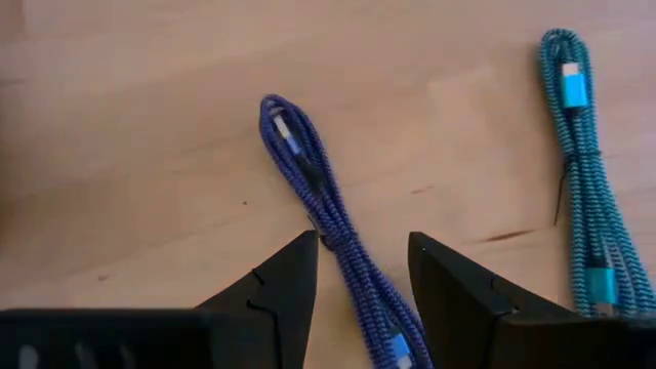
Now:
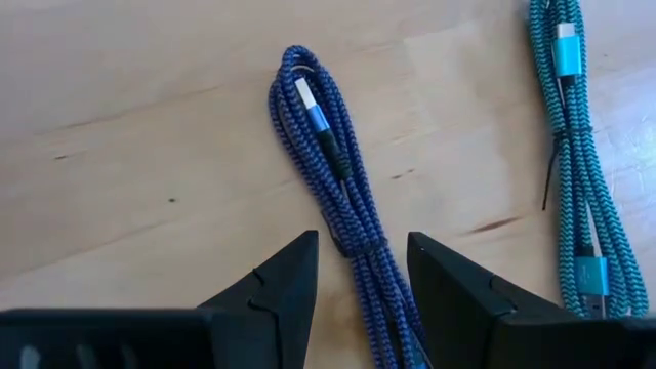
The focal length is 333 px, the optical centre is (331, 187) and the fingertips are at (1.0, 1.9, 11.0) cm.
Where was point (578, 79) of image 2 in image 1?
[585, 110]
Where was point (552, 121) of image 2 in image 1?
[562, 147]
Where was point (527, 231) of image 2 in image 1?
[540, 242]
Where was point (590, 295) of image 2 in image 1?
[600, 304]
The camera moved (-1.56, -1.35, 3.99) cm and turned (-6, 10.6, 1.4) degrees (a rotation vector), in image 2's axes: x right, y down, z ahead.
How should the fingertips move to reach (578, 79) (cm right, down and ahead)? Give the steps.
In image 1: (585, 110)
Lens distortion: small
Corrected for the turn = (585, 110) rotated by (6, -10.6, -1.4) degrees = (502, 78)
Parallax in x = 502 − 578 = -76 px
Pixels from centre = 502 − 331 = 171 px
Depth = (focal length × move right − pixels from centre × move ahead) / parallax = (333 × (-1.56) − 171 × 3.99) / (-76) = (-519.48 − 682.29) / (-76) = -1201.77 / (-76) = 15.8 cm
Right of the camera ≈ 11.9 cm
Down from the camera ≈ -5.2 cm
Offset = (right, down, depth) − fingertips = (11.9, -5.2, 15.8) − (1.0, 1.9, 11.0) = (10.9, -7.1, 4.8) cm
Between the fingers? no
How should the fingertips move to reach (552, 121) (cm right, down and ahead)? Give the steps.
In image 1: (562, 147)
Lens distortion: small
Corrected for the turn = (562, 147) rotated by (6, -10.6, -1.4) degrees = (482, 112)
Parallax in x = 482 − 552 = -70 px
Pixels from centre = 482 − 331 = 151 px
Depth = (focal length × move right − pixels from centre × move ahead) / parallax = (333 × (-1.56) − 151 × 3.99) / (-70) = (-519.48 − 602.49) / (-70) = -1121.97 / (-70) = 16.0 cm
Right of the camera ≈ 10.8 cm
Down from the camera ≈ -3.2 cm
Offset = (right, down, depth) − fingertips = (10.8, -3.2, 16.0) − (1.0, 1.9, 11.0) = (9.8, -5.1, 5.0) cm
Between the fingers? no
